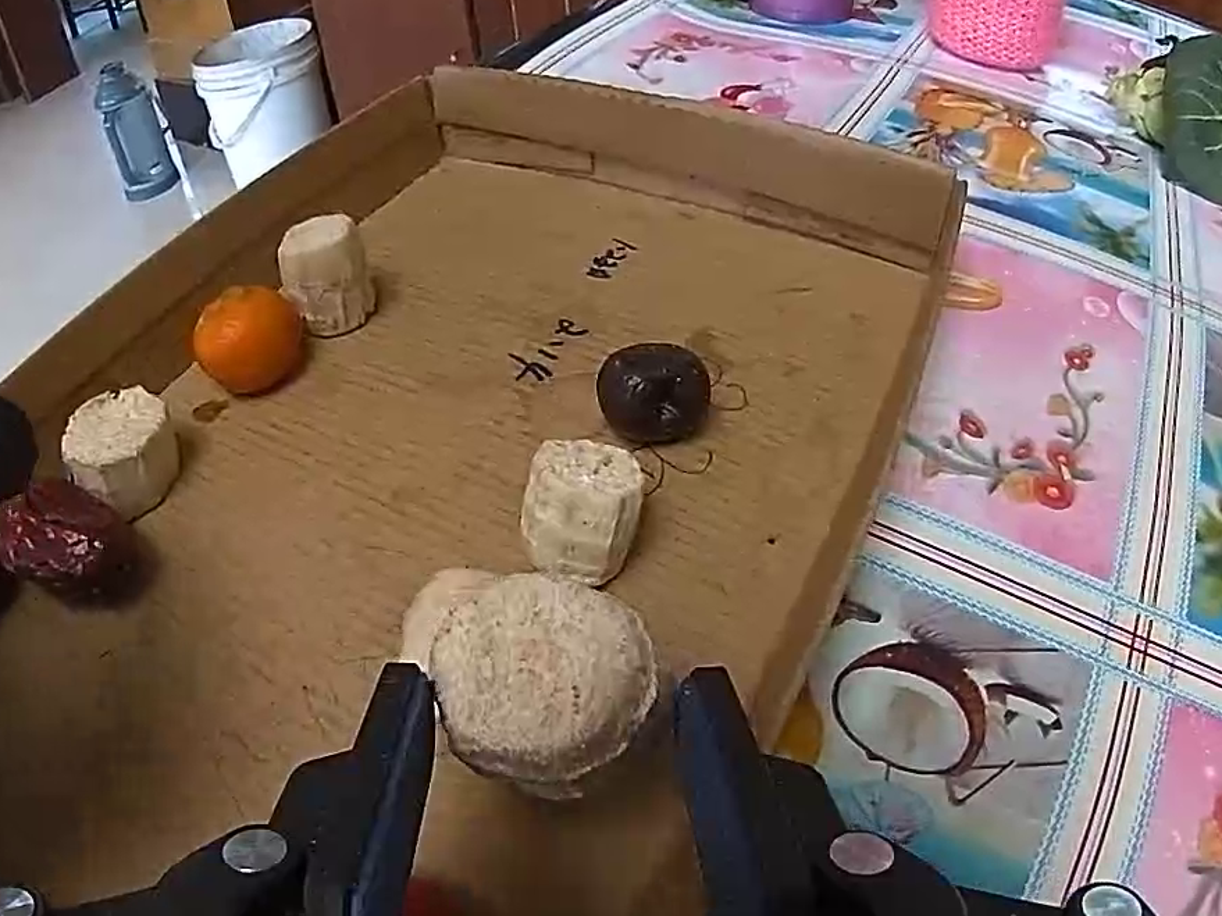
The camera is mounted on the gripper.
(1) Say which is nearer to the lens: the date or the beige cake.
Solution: The beige cake.
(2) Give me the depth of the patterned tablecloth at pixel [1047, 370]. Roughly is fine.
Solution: 9 in.
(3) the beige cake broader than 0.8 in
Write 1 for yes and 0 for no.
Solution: 1
